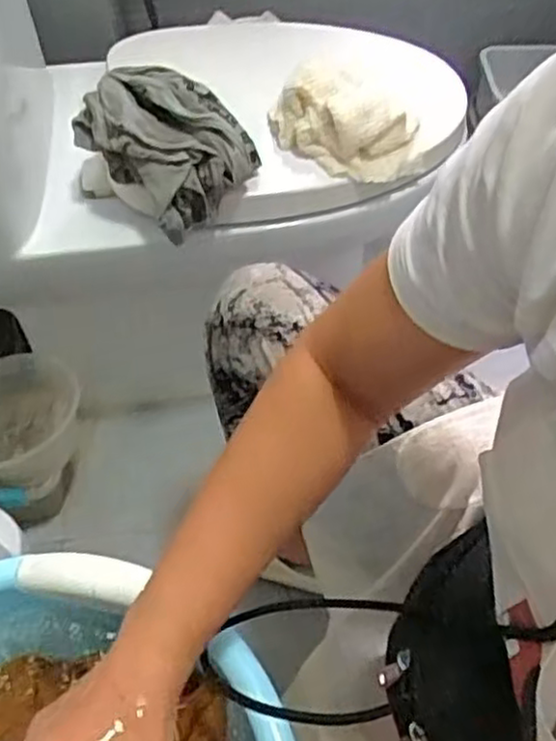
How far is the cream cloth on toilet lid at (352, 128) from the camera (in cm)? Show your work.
Edge pixels: (284, 84), (415, 158)
Real span ≈ 17.5 cm
Span in pixels = sqrt((415 - 284)^2 + (158 - 84)^2) = 150 px
Focal length ≈ 720 px
Distance from the camera = focal length * real span / span in pixels = 720 * 17.5 / 150 = 84.0 cm
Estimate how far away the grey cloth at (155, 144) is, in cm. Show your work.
Edge pixels: (100, 78), (224, 197)
Real span ≈ 19.0 cm
Span in pixels = sqrt((224 - 100)^2 + (197 - 78)^2) = 172 px
Distance from the camera = focal length * real span / span in pixels = 720 * 19.0 / 172 = 79.5 cm
